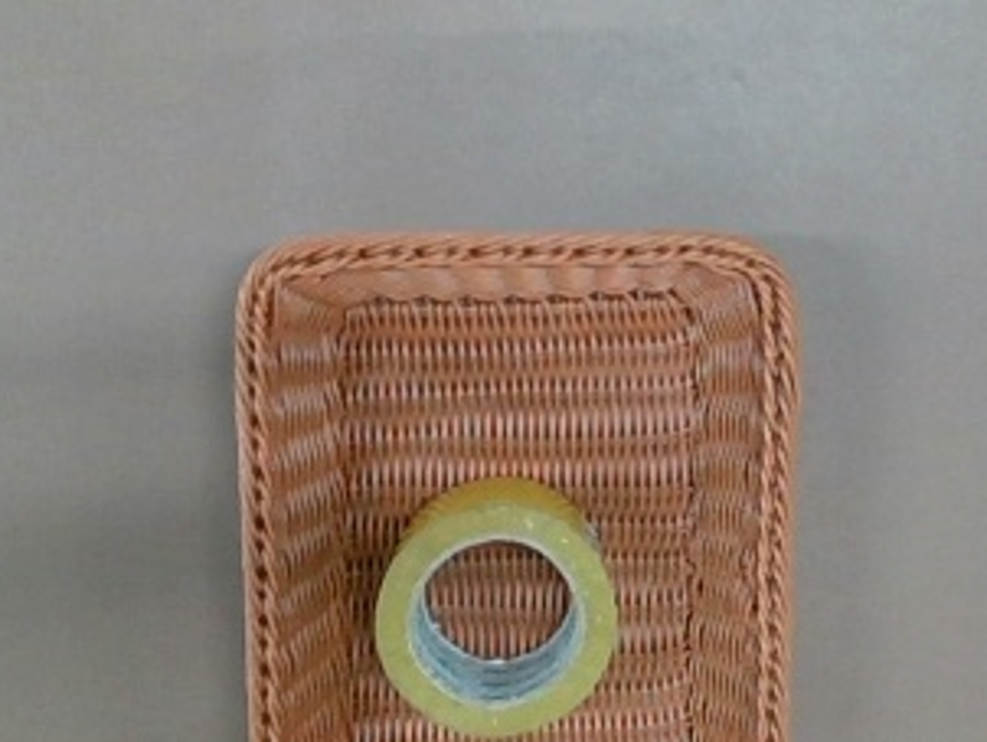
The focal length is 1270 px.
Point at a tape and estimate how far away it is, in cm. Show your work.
Location: (488, 697)
Edges: (496, 478), (496, 737)
Span in pixels = 737 - 478 = 259 px
Actual span ≈ 11.9 cm
Distance from the camera = focal length × actual span / span in pixels = 1270 × 11.9 / 259 = 58.4 cm
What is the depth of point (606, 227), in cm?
60.5
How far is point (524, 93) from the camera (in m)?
0.595
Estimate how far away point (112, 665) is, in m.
0.621
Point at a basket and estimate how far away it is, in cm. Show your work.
Location: (619, 371)
Edges: (250, 601), (786, 601)
Span in pixels = 786 - 250 = 536 px
Actual span ≈ 24.2 cm
Distance from the camera = focal length × actual span / span in pixels = 1270 × 24.2 / 536 = 57.3 cm
